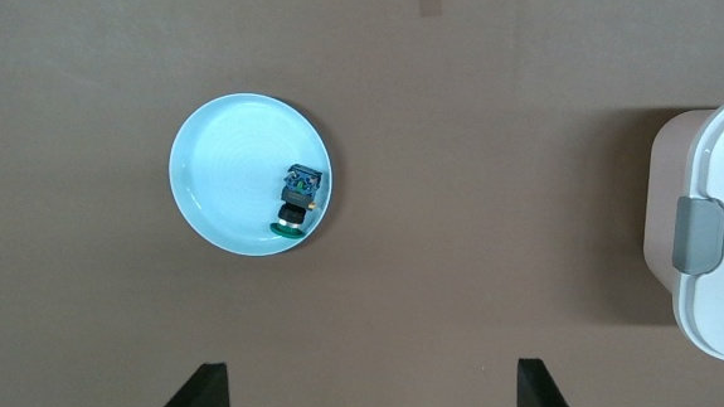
[request] Say whether the light blue plate at [239, 173] is less than 20 cm from the pincer tips.
(1) No (2) Yes
[reply] 1
[request] Say whether the switch at [299, 198] is less than 90 cm from the pincer tips.
(1) No (2) Yes
[reply] 2
